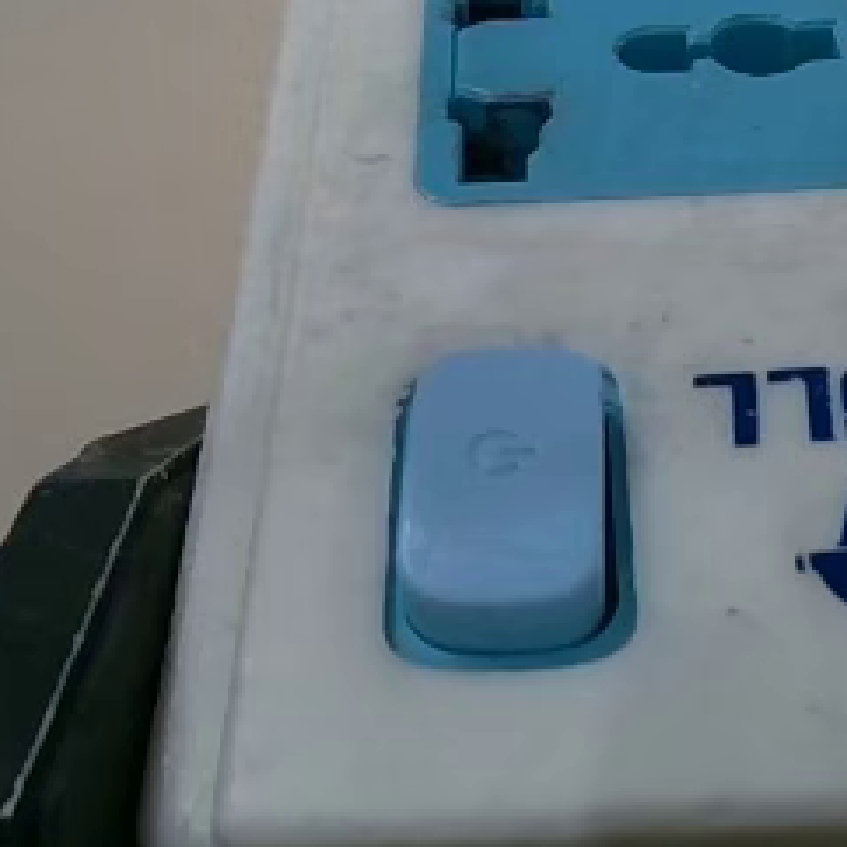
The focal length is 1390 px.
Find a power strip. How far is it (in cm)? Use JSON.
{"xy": [715, 635], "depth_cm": 6.6}
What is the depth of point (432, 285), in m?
0.082
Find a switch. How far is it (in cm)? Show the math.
Pixel: (505, 551)
Edges: (397, 500), (614, 505)
Apparent size = √((614 - 397)² + (505 - 500)²) = 217 px
Actual size ≈ 1.1 cm
Distance from the camera = focal length · actual size / apparent size = 1390 · 1.1 / 217 = 7.0 cm
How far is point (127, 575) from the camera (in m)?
0.070
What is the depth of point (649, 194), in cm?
8.8
